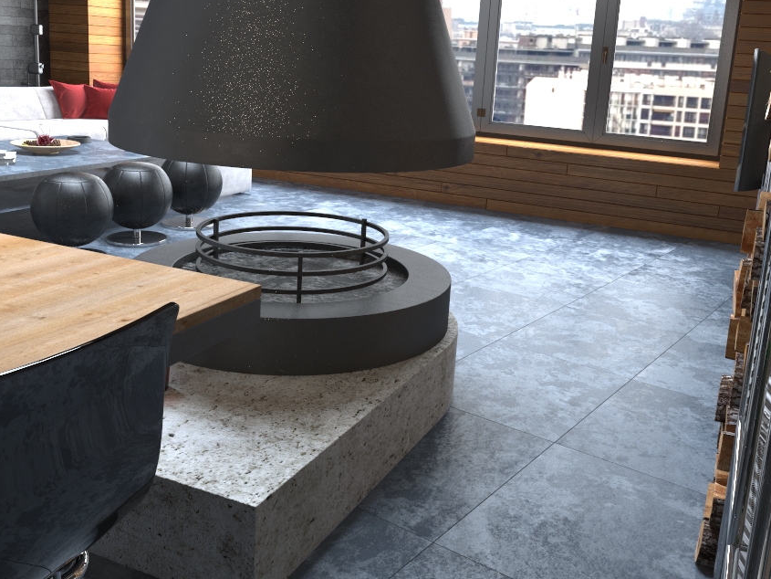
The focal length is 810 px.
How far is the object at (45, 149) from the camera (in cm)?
502.5
